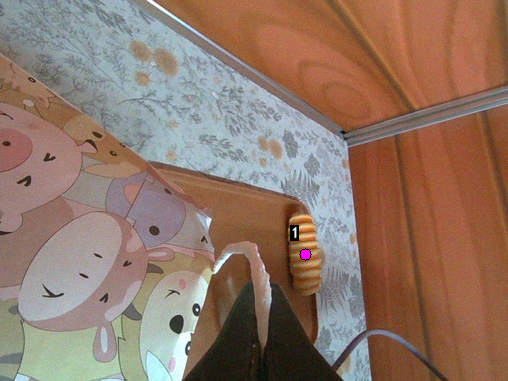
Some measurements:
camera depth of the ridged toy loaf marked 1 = 550mm.
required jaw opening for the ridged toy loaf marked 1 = 60mm.
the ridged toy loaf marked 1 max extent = 149mm.
